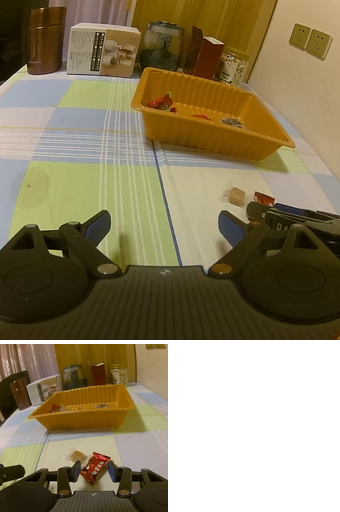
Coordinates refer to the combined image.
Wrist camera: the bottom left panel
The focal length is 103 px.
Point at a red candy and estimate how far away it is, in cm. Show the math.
Pixel: (95, 467)
Edge pixels: (85, 479), (102, 454)
Apparent span = sqrt((102 - 85)**2 + (479 - 454)**2) = 30 px
Real span ~ 4.9 cm
Distance from the camera = focal length * real span / apparent span = 103 * 4.9 / 30 = 16.8 cm
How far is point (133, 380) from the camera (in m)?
0.602
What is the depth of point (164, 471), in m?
0.144
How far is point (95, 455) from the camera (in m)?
0.160
